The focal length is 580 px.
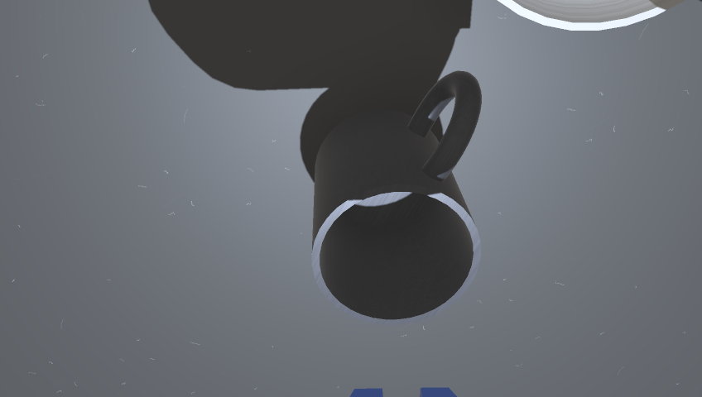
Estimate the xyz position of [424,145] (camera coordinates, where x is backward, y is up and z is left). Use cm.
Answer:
(-24.8, 2.3, -3.2)

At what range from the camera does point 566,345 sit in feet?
1.164

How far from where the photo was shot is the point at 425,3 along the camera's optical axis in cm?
25.4

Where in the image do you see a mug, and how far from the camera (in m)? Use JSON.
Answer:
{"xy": [396, 232], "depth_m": 0.294}

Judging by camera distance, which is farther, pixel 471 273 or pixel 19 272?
pixel 19 272

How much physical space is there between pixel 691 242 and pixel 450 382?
16.3cm

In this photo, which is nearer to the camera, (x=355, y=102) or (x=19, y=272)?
(x=355, y=102)

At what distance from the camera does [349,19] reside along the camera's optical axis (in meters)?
0.256

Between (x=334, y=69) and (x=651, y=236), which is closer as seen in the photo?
(x=334, y=69)

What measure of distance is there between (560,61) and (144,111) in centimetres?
19.7

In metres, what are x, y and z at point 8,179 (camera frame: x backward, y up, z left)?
(-0.287, 0.009, 0.170)

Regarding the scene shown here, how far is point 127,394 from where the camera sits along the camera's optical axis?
360mm

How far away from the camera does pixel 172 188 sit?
0.293 metres

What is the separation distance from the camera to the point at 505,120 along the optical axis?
0.282 m

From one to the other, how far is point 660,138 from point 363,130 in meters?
0.153

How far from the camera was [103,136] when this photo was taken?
0.911 feet

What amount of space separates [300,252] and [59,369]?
0.170m

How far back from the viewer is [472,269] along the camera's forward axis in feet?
0.744
